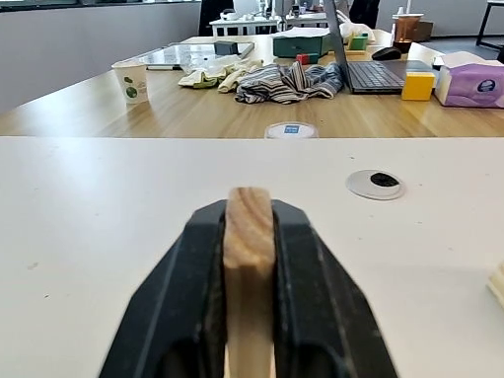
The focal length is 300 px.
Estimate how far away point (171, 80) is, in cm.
73.3
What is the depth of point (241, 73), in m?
0.672
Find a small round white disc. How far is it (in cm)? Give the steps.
Position in the image: (376, 185)
Endpoints: (346, 185), (403, 185)
Size in the image = 403 − 346 = 57 px
Real size ≈ 5.2 cm
Depth = focal length × real size / size in the image = 300 × 5.2 / 57 = 27.4 cm
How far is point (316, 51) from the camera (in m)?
0.853
